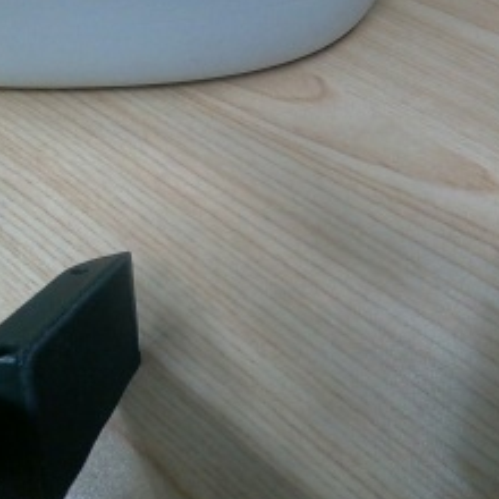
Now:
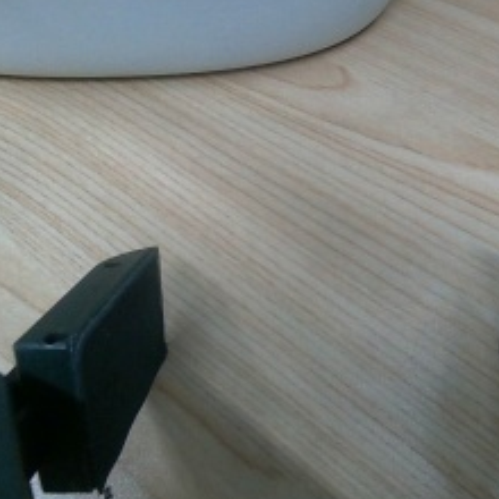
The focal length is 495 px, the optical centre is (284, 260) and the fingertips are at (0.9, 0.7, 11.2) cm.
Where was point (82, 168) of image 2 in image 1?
[42, 186]
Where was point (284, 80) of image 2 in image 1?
[258, 91]
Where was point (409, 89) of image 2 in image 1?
[388, 101]
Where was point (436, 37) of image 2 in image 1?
[419, 45]
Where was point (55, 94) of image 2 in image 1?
[17, 105]
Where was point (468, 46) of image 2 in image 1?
[452, 54]
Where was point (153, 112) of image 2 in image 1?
[118, 125]
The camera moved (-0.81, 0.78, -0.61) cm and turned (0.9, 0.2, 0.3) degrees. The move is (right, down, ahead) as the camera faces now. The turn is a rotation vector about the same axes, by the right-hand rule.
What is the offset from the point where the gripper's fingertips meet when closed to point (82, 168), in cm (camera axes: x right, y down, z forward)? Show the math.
Match in image 1: (42, 186)
Lens distortion: small
Corrected for the turn = (42, 186) rotated by (-0.9, -0.2, -0.3) degrees = (40, 195)
Parallax in x = 40 - 82 = -42 px
Pixels from centre = 40 - 284 = -244 px
Depth = (focal length * move right - pixels from centre * move ahead) / parallax = (495 * (-0.81) - (-244) * (-0.61)) / (-42) = (-400.95 - 148.84) / (-42) = -549.79 / (-42) = 13.1 cm
Right of the camera = (x - centre x) * depth / focal length = (82 - 284) * 13.1 / 495 = -5.3 cm
Down from the camera = (y - centre y) * depth / focal length = (168 - 260) * 13.1 / 495 = -2.4 cm
Offset = (right, down, depth) - fingertips = (-5.3, -2.4, 13.1) - (0.9, 0.7, 11.2) = (-6.2, -3.1, 1.9) cm
Between the fingers? no
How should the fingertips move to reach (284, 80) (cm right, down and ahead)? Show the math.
Match in image 1: (258, 91)
Lens distortion: small
Corrected for the turn = (258, 91) rotated by (-0.9, -0.2, -0.3) degrees = (256, 100)
Parallax in x = 256 - 284 = -28 px
Pixels from centre = 256 - 284 = -28 px
Depth = (focal length * move right - pixels from centre * move ahead) / parallax = (495 * (-0.81) - (-28) * (-0.61)) / (-28) = (-400.95 - 17.08) / (-28) = -418.03 / (-28) = 14.9 cm
Right of the camera = (x - centre x) * depth / focal length = (284 - 284) * 14.9 / 495 = 0.0 cm
Down from the camera = (y - centre y) * depth / focal length = (80 - 260) * 14.9 / 495 = -5.4 cm
Offset = (right, down, depth) - fingertips = (0.0, -5.4, 14.9) - (0.9, 0.7, 11.2) = (-0.9, -6.1, 3.7) cm
Between the fingers? no
